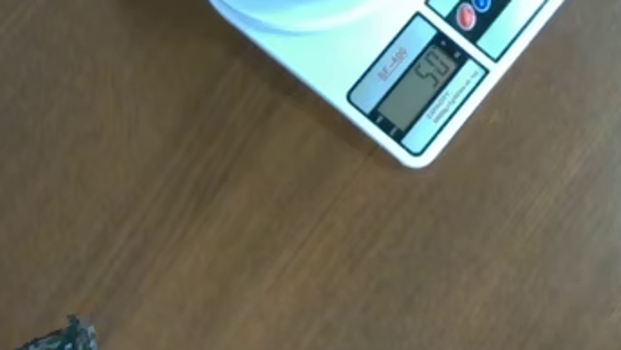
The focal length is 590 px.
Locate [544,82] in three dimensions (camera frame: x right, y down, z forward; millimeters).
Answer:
(143, -57, 343)

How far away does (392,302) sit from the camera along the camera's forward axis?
0.341 m

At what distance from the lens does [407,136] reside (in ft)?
1.099

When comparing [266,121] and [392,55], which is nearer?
[392,55]

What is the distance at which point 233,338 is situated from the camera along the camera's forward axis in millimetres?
352

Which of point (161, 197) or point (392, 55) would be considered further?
point (161, 197)

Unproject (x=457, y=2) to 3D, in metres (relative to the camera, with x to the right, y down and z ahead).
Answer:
(0.087, -0.102, 0.337)

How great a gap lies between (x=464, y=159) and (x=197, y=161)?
16.3cm

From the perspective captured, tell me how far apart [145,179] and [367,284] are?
15.0cm

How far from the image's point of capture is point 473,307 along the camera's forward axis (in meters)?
0.334

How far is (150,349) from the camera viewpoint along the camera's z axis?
0.359 m

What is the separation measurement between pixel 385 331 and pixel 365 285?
0.093ft

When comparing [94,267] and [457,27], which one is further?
[94,267]

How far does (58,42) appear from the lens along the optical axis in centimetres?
39.4

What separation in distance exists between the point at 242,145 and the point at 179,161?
4.0 centimetres

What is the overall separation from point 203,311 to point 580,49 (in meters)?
0.277

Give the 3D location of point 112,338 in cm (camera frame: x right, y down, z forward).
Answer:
(-11.5, 9.6, 36.3)

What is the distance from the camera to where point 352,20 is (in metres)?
0.333

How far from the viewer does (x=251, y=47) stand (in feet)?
1.226

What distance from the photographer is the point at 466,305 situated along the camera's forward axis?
0.334 metres

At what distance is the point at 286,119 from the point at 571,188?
0.177 metres
